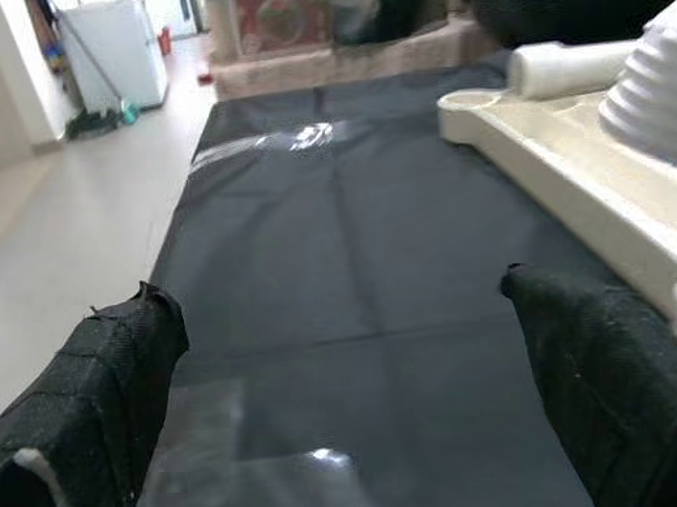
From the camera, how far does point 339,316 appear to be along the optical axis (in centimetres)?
31.3

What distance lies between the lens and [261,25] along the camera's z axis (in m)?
1.024

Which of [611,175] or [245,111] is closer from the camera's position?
[611,175]

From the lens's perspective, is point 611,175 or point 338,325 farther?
point 611,175

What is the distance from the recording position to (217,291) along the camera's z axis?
0.347 metres

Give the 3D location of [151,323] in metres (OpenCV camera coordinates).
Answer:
(-0.031, 0.012, 0.088)

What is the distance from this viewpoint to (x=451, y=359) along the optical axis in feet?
0.892

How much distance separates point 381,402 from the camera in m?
0.252

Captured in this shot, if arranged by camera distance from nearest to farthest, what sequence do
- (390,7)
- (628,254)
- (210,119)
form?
(628,254) → (210,119) → (390,7)

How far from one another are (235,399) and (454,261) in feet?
0.545

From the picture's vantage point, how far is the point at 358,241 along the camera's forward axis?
38.3 centimetres

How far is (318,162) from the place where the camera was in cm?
52.2

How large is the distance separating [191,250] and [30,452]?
1.147 ft

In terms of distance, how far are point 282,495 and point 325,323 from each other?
109 millimetres

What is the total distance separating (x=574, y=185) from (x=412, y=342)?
0.160 m

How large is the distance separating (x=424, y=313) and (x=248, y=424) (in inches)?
4.59

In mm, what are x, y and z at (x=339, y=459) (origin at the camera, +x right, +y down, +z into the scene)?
(1, 88, 227)

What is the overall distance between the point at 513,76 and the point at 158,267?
1.237 feet

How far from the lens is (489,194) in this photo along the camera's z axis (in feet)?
1.380

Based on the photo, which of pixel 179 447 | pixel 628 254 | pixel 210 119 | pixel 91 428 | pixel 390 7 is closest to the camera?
pixel 91 428

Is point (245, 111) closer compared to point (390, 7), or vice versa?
point (245, 111)

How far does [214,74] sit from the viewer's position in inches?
40.01

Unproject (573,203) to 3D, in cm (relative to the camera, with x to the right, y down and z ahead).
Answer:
(15.4, -3.3, 35.2)
